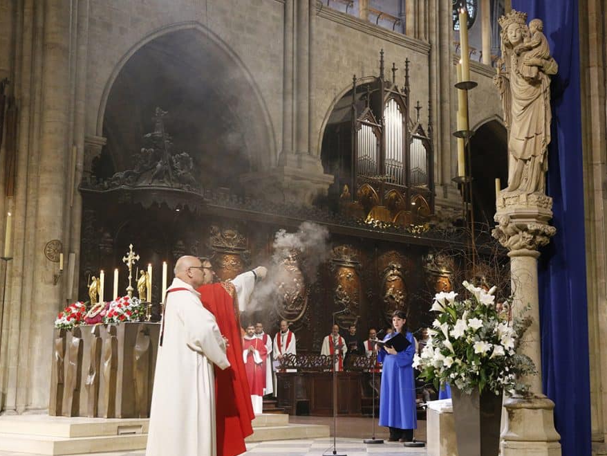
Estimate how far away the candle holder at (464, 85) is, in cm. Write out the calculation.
Endpoints: (454, 86), (477, 84)
Physical size ≈ 17.4 cm
Size in the image = √((477 - 454)² + (86 - 84)²) = 23 px
Focal length ≈ 880 px
Depth = focal length · physical size / size in the image = 880 · 17.4 / 23 = 665.7 cm
